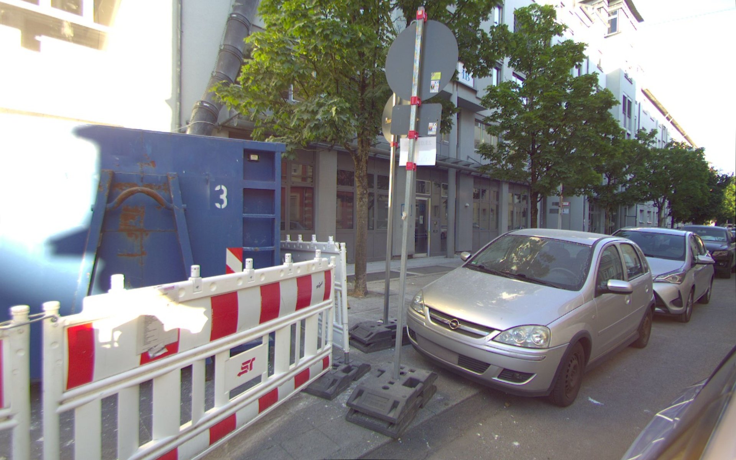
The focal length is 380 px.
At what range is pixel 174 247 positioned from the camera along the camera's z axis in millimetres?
3253

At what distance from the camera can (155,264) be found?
320 cm

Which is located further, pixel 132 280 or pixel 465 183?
pixel 465 183

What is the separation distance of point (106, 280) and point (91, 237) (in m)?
0.40

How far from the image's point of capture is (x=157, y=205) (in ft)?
10.4

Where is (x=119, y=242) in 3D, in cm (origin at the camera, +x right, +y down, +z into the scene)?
(-197, 13, 307)

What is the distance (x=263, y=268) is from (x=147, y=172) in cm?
131

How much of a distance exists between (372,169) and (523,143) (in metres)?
4.82

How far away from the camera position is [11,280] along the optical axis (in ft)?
9.09

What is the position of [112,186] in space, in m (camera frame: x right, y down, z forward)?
(-1.99, -0.30, 3.03)

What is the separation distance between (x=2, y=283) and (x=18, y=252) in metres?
0.23

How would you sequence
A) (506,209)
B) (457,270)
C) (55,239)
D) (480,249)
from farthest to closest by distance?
(506,209) → (480,249) → (457,270) → (55,239)

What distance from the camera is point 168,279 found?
3.25 meters

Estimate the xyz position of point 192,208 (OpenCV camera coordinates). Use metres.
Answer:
(-1.50, -0.15, 3.34)

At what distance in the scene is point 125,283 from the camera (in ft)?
10.2

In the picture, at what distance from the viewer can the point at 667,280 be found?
20.4ft

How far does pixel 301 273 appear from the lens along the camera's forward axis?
32.0 feet

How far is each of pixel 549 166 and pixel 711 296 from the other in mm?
5042

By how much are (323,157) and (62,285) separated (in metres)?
8.83

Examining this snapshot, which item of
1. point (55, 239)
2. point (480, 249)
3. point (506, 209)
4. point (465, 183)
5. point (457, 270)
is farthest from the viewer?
point (506, 209)

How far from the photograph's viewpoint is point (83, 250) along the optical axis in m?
2.88

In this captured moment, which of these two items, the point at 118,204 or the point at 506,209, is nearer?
the point at 118,204

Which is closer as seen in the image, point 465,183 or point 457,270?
point 457,270
